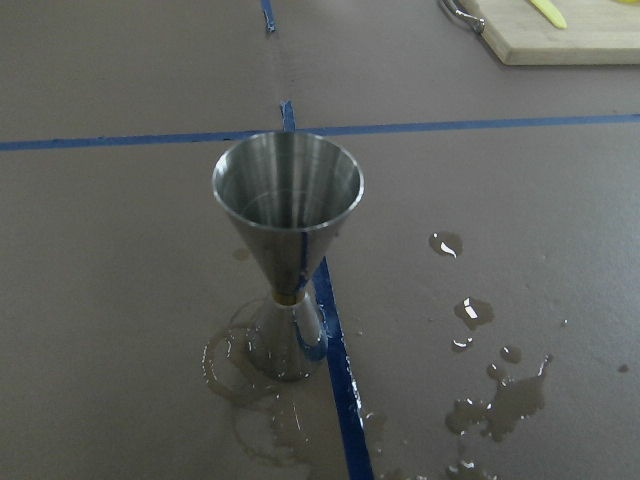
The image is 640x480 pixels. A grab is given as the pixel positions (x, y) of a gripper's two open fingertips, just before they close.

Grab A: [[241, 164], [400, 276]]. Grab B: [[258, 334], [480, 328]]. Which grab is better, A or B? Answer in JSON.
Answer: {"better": "A", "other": "misses"}

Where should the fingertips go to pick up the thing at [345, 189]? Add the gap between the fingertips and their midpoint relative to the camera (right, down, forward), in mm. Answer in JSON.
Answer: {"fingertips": [[187, 232], [382, 235]], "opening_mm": 70, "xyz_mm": [-12, -3, 169]}

